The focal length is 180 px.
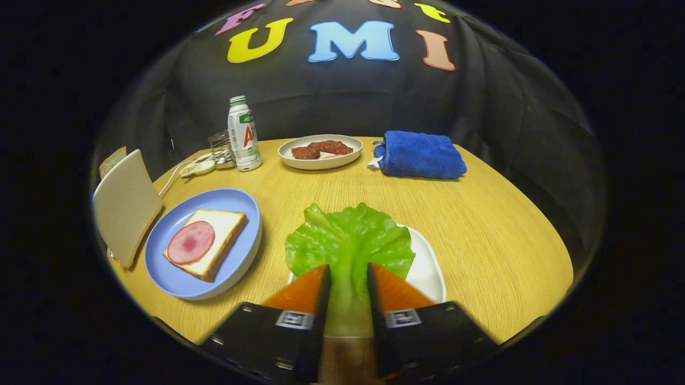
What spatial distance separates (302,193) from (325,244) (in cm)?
15.2

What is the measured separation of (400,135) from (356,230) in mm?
290

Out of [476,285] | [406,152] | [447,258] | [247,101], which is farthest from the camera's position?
[247,101]

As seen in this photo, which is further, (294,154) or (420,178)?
(294,154)

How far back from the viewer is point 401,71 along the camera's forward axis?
0.496 metres

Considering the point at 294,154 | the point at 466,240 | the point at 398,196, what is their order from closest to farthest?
the point at 466,240 < the point at 398,196 < the point at 294,154

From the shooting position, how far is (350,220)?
188 mm

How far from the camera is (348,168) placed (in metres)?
0.377

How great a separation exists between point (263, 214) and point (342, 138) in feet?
1.112

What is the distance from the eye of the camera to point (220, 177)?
0.364 meters

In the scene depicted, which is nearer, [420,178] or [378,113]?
[420,178]

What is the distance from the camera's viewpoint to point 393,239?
166 mm

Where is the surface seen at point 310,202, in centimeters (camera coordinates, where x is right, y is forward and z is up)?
(-5.9, 27.4, -0.5)

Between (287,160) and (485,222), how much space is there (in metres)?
0.407

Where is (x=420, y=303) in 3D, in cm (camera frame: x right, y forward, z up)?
(4.3, 7.9, -7.0)

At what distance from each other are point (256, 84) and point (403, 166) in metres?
0.713

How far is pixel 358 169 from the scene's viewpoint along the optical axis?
1.218ft

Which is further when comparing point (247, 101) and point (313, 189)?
point (247, 101)

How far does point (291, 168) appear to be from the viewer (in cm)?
38.7

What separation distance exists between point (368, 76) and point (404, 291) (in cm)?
75.4

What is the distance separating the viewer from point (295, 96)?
1.846 ft

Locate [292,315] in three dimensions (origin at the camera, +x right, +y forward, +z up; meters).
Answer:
(-0.027, 0.065, -0.065)

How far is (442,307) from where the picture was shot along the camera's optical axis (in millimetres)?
63
